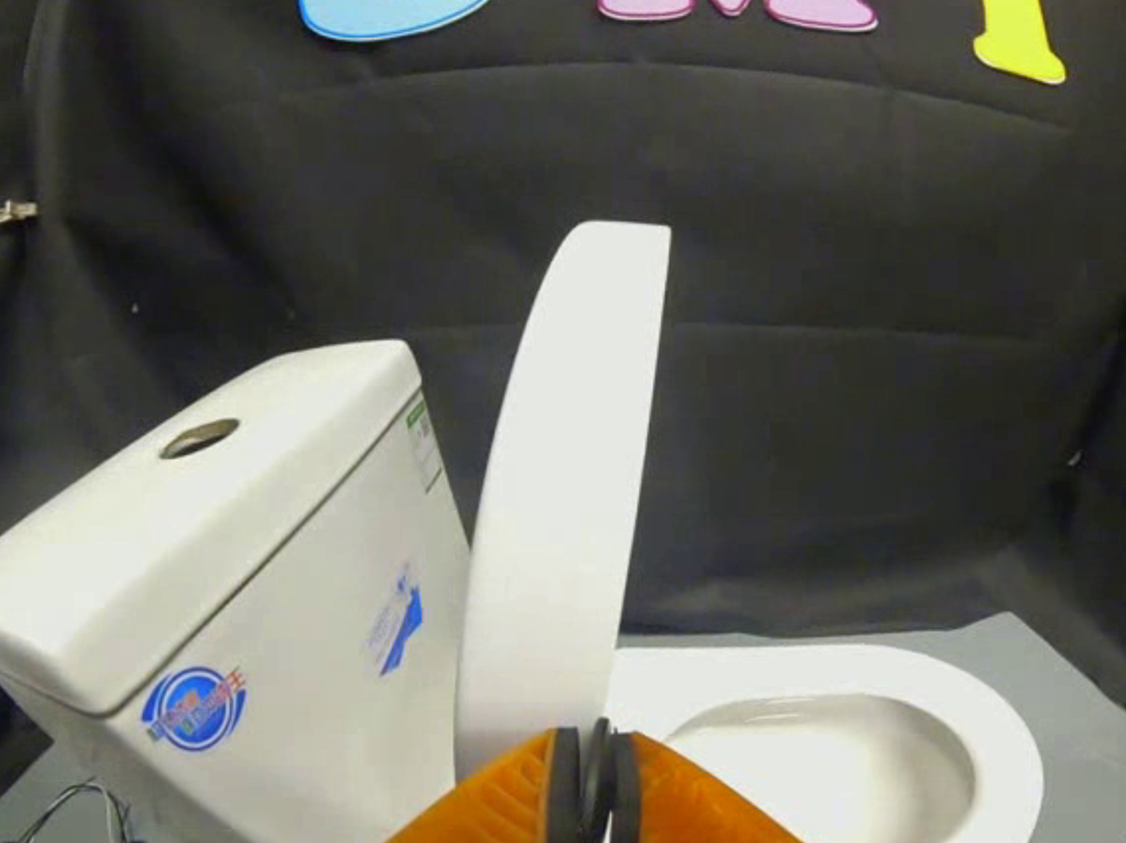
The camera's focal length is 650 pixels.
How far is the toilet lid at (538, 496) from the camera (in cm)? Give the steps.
Real size: about 3.4 cm
Endpoints: (485, 488), (638, 513)
Size in pixels = sqrt((638 - 485)^2 + (513 - 488)^2) = 155 px
Depth = focal length * real size / size in pixels = 650 * 3.4 / 155 = 14.3 cm
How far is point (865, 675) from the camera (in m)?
0.472
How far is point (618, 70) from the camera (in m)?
0.634
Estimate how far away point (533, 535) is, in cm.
14.0
